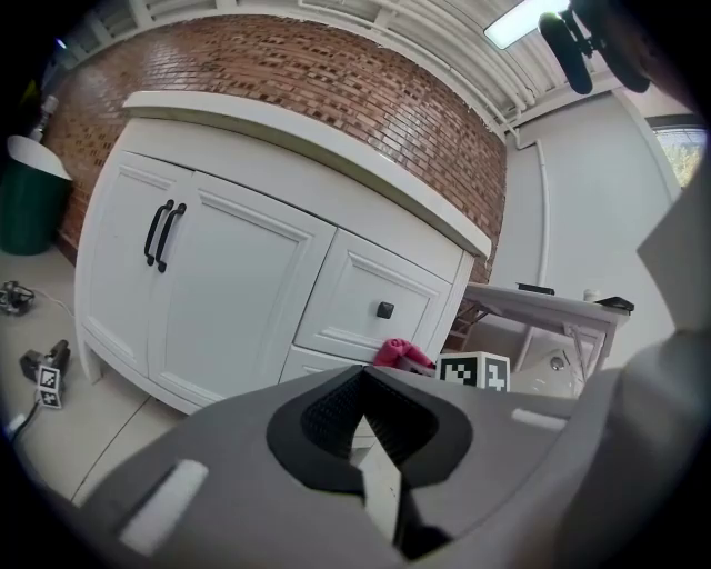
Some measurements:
Point to the cabinet. -> (233, 277)
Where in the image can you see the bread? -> Bread not visible
How far away does the surface at (263, 169) sit from the point where this was shot (centimeters)? A rough figure will do. Write numbers in words. -> Twenty-four centimetres
How far do you reckon the surface at (388, 187) is from the surface at (272, 152) (centimeters)? A rough figure will do. Write numbers in words. -> Twenty-two centimetres
